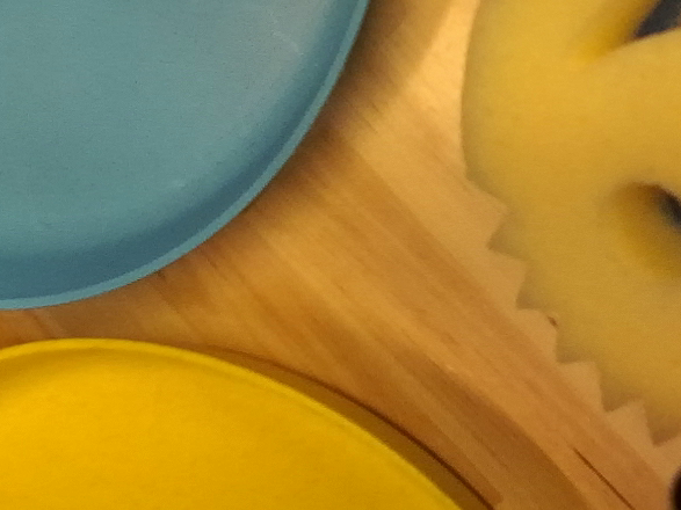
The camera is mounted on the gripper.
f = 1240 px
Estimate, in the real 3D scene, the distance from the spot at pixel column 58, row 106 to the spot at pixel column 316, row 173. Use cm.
7.2 cm
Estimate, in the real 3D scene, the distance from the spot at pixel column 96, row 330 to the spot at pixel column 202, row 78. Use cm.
8.1 cm
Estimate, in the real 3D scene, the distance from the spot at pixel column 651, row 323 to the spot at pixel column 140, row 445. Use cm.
19.3 cm
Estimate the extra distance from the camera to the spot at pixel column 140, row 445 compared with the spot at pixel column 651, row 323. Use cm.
16.1 cm
